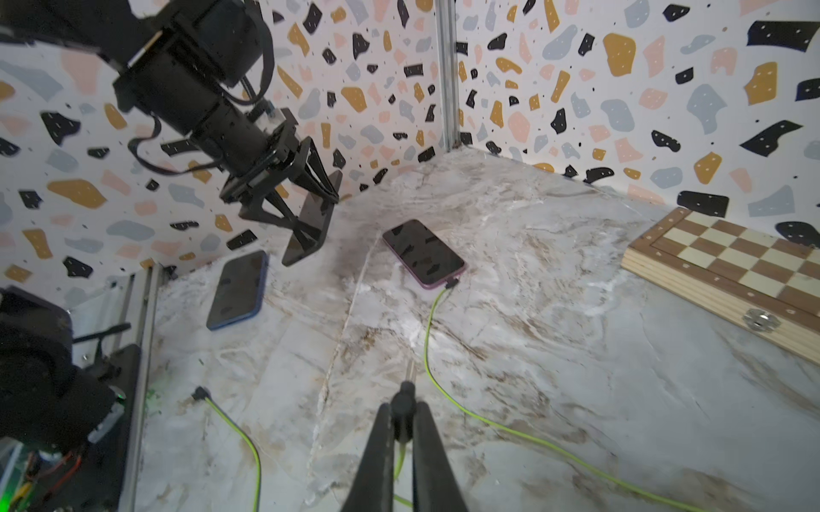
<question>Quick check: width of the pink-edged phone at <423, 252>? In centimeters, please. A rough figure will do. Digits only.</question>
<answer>7</answer>
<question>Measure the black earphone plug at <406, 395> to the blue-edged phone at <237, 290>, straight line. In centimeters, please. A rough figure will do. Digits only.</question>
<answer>43</answer>
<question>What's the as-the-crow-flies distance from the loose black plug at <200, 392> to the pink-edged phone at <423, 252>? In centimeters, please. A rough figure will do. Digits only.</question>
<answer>32</answer>
